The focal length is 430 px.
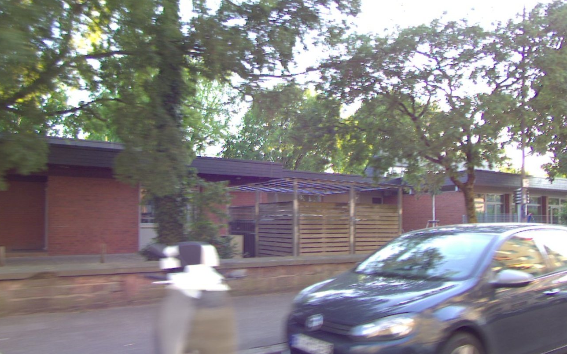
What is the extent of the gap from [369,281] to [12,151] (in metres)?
5.99

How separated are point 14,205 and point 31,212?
0.68 metres

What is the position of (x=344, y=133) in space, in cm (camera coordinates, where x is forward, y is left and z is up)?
(1586, -213, 146)

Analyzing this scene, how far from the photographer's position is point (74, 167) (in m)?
15.9

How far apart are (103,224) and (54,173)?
99.3 inches

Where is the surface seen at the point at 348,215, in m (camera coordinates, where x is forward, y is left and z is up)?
(12.50, -1.81, -1.07)

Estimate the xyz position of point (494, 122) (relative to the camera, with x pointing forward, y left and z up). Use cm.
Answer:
(1167, -528, 131)

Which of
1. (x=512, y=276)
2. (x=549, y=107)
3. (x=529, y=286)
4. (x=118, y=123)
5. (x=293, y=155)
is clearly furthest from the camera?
(x=293, y=155)

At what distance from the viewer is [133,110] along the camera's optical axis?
8349mm

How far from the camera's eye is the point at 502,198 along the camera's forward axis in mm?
26585

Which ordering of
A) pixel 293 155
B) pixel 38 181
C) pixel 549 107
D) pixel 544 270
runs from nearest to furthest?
pixel 544 270, pixel 549 107, pixel 38 181, pixel 293 155

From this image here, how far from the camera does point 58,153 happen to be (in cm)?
1467

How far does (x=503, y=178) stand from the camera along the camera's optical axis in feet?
81.8

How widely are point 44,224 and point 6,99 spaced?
10.2m

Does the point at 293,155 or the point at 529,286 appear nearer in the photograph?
the point at 529,286

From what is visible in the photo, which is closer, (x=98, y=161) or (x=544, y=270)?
(x=544, y=270)

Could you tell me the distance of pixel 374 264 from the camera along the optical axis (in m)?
4.86

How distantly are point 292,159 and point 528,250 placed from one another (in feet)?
145

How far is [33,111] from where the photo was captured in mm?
7981

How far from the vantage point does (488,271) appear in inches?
156

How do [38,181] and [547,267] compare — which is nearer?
[547,267]

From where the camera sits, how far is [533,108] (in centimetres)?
1245

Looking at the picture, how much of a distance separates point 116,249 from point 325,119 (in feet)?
30.3
